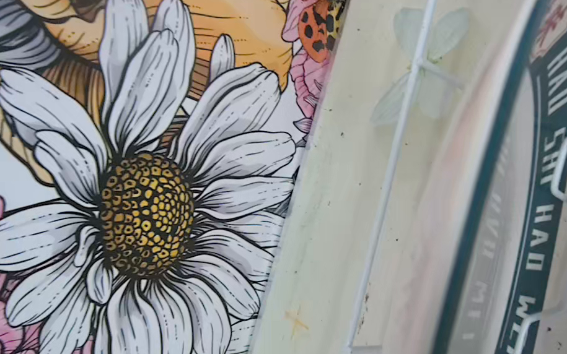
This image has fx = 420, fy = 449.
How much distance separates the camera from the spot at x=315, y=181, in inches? Estimated at 17 in.
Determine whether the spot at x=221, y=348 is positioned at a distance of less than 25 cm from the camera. no
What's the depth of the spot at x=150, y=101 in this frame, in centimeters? 37 cm.
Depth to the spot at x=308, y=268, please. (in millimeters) Somewhere near 407 mm.
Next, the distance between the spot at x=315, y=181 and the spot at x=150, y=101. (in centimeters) They're about 16 cm apart.
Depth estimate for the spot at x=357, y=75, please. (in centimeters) The depth is 40 cm.
